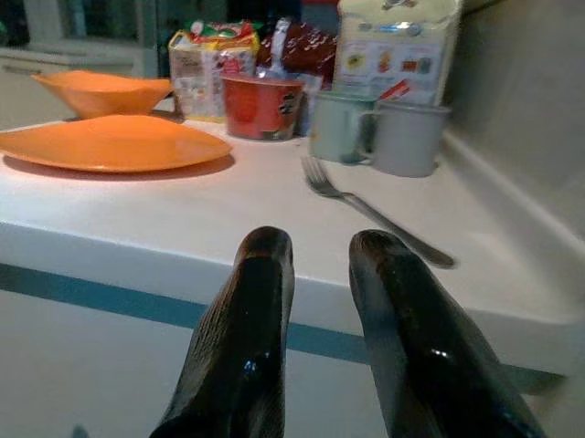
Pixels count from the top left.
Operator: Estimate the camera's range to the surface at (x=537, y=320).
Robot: 20.7 cm
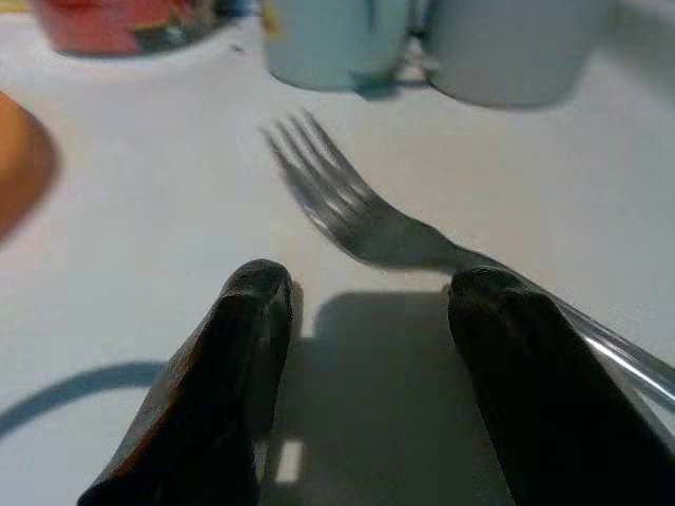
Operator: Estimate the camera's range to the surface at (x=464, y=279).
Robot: 10.3 cm
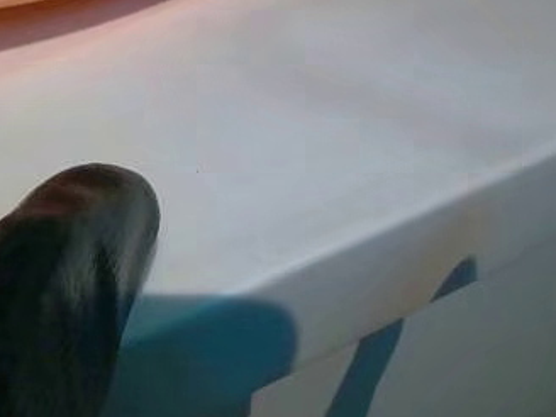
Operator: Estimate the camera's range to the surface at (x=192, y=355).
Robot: 11.4 cm
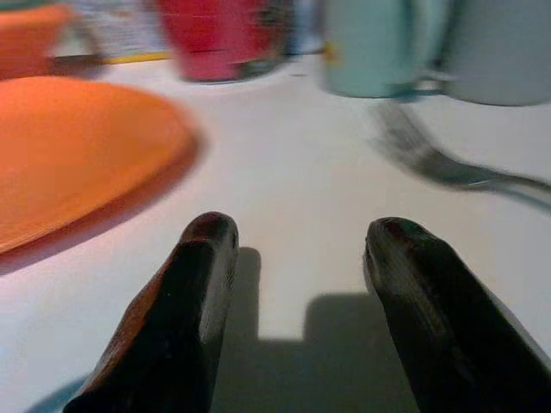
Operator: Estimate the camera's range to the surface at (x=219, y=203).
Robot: 15.4 cm
